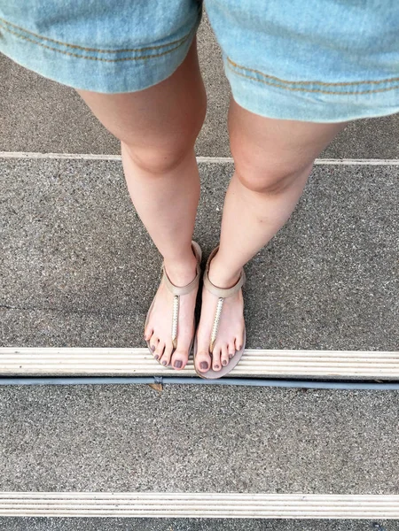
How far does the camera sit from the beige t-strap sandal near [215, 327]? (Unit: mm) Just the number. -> 986
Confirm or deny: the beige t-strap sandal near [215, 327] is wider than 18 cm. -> No
